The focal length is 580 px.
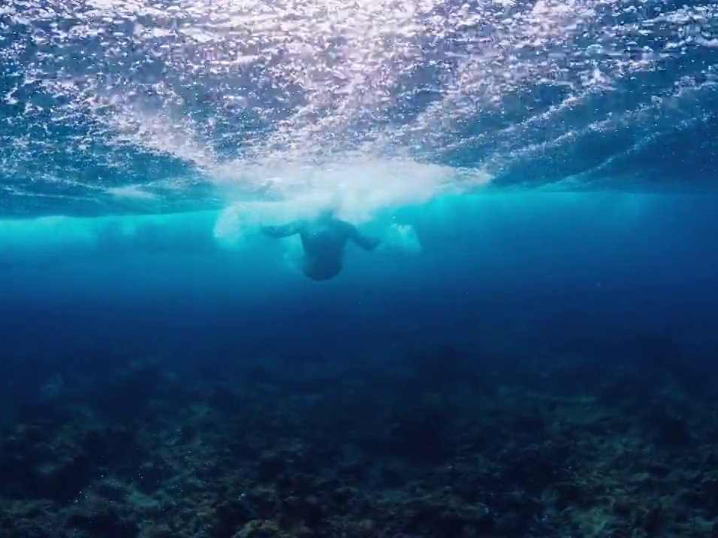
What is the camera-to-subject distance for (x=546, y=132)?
1318cm

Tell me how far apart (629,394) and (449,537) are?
30.9ft

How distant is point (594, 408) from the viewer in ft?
44.9

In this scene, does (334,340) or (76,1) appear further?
(334,340)

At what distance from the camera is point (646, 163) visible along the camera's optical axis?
19372mm

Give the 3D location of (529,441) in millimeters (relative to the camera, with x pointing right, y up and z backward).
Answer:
(3199, -3235, -10955)

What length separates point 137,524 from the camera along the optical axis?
815 cm

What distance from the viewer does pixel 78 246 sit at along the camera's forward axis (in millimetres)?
52389

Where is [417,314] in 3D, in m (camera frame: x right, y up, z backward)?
(3.79, -2.94, -37.62)

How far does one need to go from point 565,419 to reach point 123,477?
8.93 meters

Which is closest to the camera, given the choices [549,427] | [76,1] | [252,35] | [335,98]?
[76,1]

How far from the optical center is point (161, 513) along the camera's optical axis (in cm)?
852

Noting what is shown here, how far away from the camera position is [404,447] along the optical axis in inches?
435

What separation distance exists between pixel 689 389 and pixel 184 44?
16264 millimetres

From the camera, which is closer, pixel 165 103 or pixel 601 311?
pixel 165 103

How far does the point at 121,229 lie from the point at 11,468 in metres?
37.7

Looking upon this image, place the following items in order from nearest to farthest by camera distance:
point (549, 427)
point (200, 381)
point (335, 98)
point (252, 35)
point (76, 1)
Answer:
1. point (76, 1)
2. point (252, 35)
3. point (335, 98)
4. point (549, 427)
5. point (200, 381)

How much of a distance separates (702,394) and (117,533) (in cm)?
1512

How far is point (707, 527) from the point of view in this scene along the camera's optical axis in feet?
25.3

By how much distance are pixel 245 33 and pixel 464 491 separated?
7.09 m

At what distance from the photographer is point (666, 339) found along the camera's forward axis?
2470 centimetres

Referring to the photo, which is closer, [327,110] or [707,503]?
[707,503]

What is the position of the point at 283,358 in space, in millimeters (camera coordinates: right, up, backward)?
(-2827, -3315, -21296)
